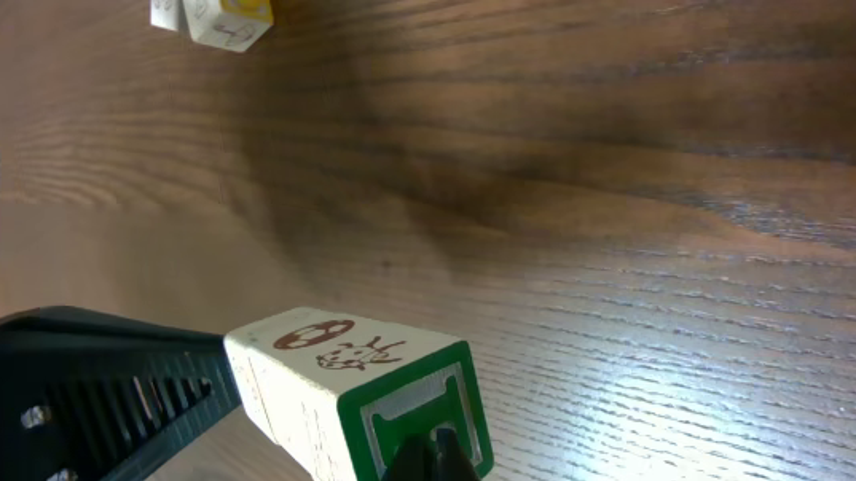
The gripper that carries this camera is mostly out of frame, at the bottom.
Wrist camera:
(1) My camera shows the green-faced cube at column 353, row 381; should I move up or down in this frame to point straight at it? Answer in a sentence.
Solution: For pointing at the green-faced cube at column 353, row 381, the required shift in the wrist image is up.
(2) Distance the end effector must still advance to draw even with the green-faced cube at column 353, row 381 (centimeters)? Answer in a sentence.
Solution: Moving straight along its axis, the tool tip reaches the level of the green-faced cube at column 353, row 381 after 1.1 centimetres.
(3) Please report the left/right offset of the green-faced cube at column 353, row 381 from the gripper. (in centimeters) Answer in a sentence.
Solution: The sideways correction needed to align the end effector with the green-faced cube at column 353, row 381 is 1.2 centimetres to the left.
